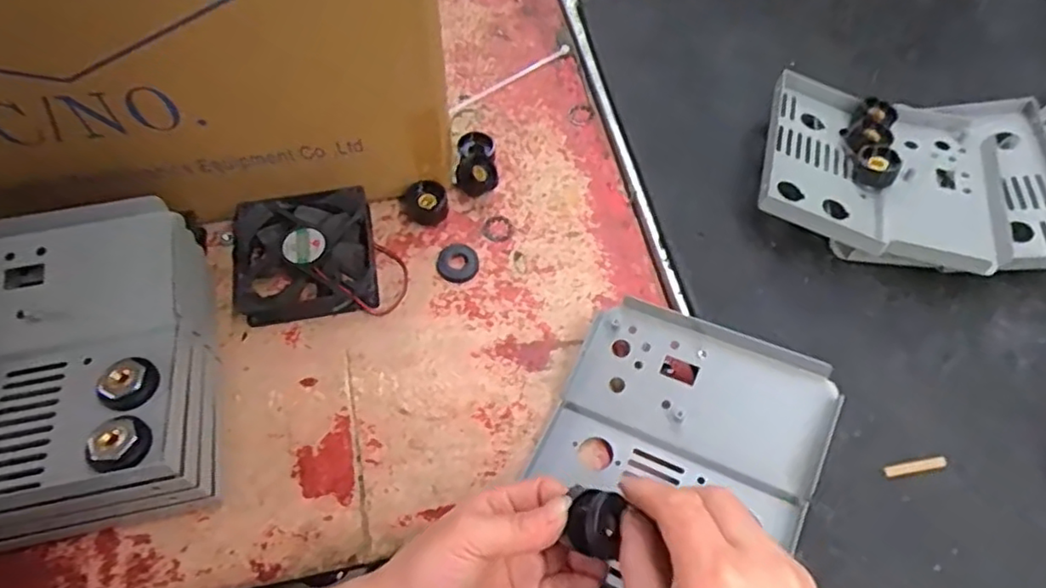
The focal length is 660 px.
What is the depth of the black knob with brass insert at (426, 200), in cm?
50.0
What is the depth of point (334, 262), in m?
0.460
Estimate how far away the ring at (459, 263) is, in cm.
48.5
